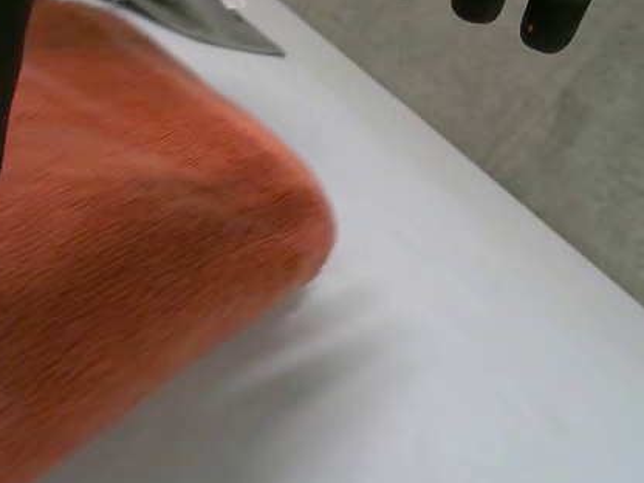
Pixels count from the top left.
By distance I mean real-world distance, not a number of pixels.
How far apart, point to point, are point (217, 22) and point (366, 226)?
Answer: approximately 24.2 cm
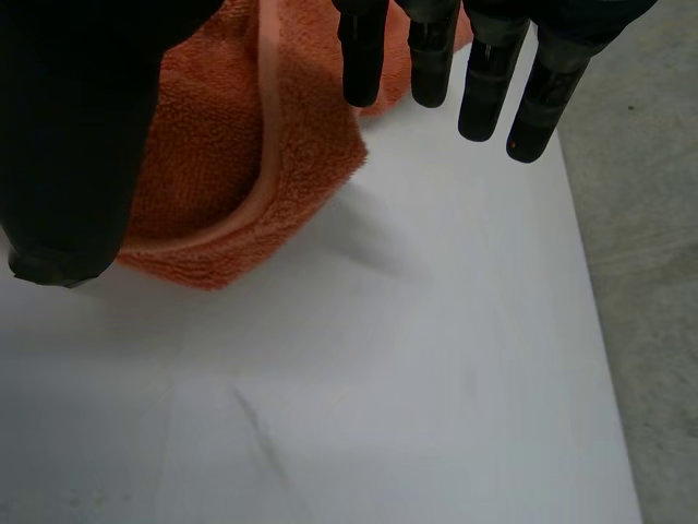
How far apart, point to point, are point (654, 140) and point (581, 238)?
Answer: approximately 15.6 cm
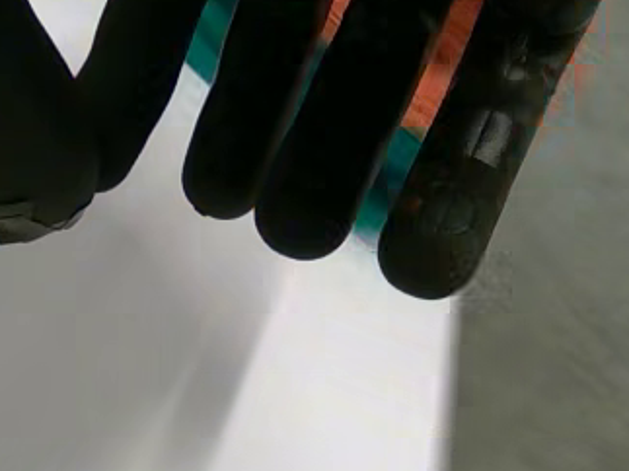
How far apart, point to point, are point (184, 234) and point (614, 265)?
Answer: approximately 67.0 cm
